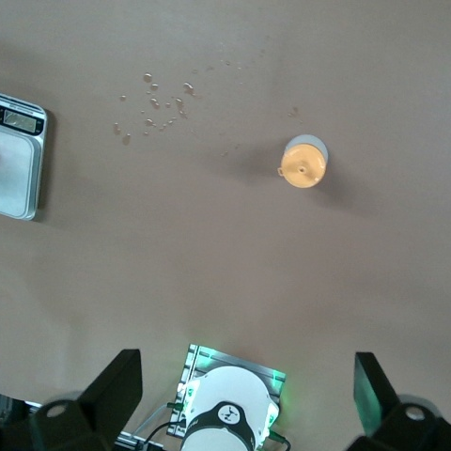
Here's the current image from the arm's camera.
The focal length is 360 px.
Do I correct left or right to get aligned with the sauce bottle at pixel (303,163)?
right
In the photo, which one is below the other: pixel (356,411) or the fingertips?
pixel (356,411)
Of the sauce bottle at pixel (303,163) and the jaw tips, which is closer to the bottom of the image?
the jaw tips
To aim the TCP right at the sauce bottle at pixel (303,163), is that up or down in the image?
up
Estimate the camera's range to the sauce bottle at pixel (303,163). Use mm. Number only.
431
